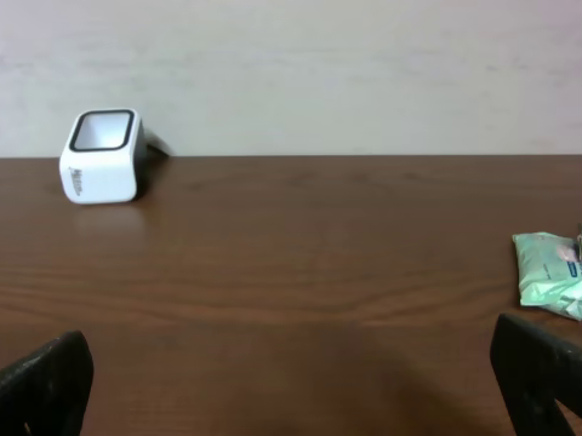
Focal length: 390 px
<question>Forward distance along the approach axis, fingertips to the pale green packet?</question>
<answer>200 millimetres</answer>
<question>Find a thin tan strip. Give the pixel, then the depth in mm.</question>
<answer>no thin tan strip in view</answer>
